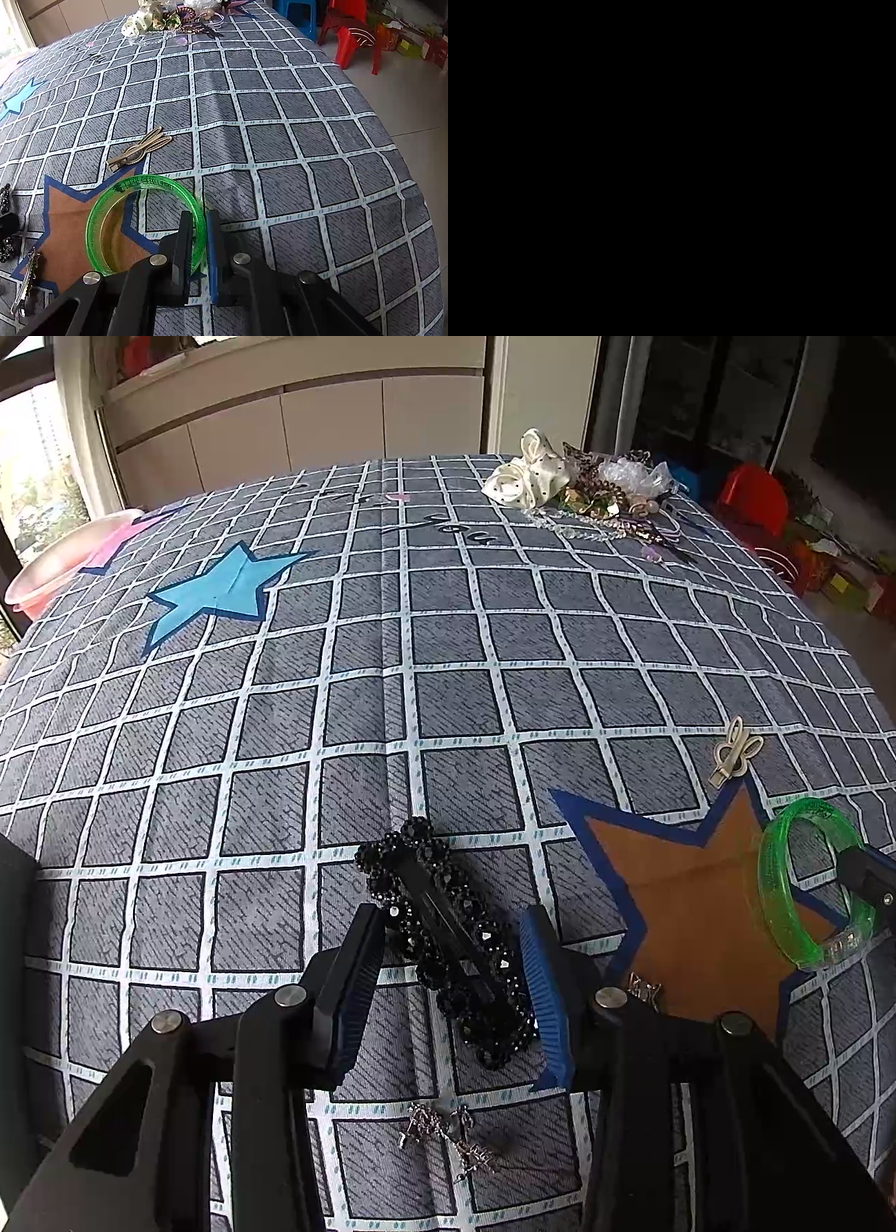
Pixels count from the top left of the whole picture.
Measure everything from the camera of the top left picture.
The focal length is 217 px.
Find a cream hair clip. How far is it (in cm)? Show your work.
Location: (140, 149)
Opposite edges: (109, 167), (165, 133)
Apparent span = sqrt((165 - 109)**2 + (167 - 133)**2) = 66 px
Physical span ~ 5.4 cm
Distance = focal length * physical span / apparent span = 217 * 5.4 / 66 = 17.8 cm
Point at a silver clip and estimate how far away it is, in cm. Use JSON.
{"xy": [27, 279], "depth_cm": 11.1}
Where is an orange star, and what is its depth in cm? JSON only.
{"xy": [70, 233], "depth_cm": 13.7}
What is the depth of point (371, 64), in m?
1.10
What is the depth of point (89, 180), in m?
0.16
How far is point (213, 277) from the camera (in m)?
0.07
